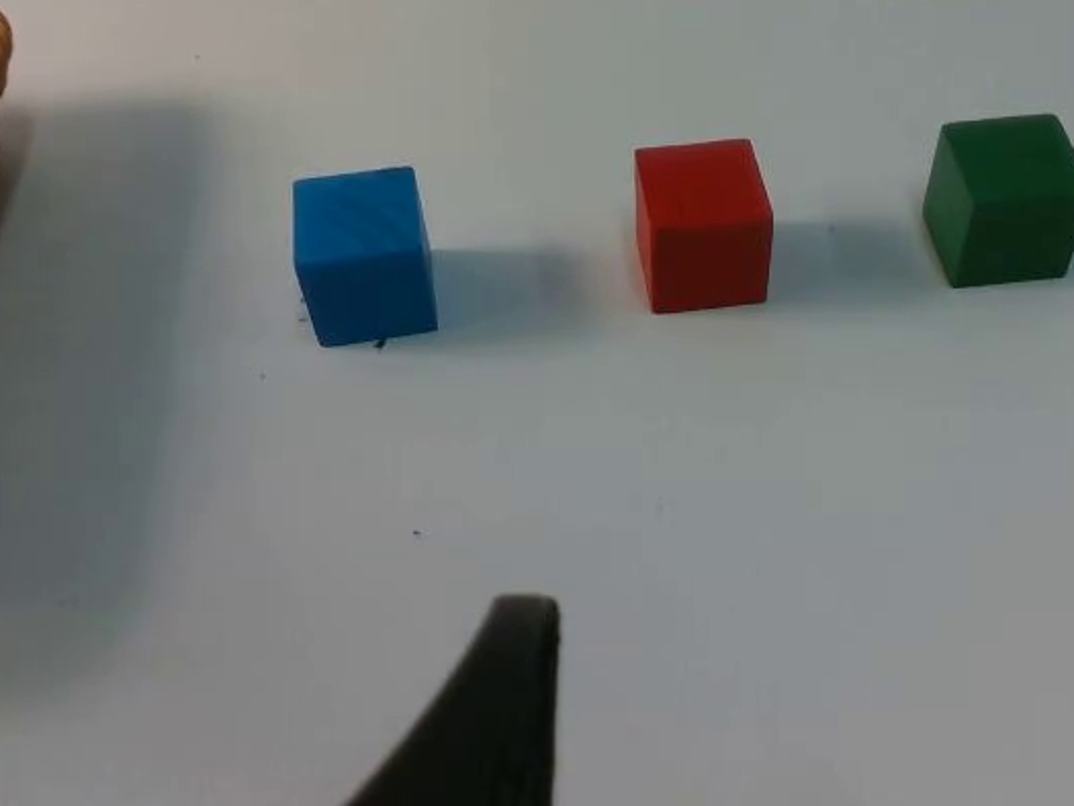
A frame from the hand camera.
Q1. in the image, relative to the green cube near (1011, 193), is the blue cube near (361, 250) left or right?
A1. Left.

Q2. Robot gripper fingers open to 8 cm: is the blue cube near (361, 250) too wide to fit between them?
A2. No.

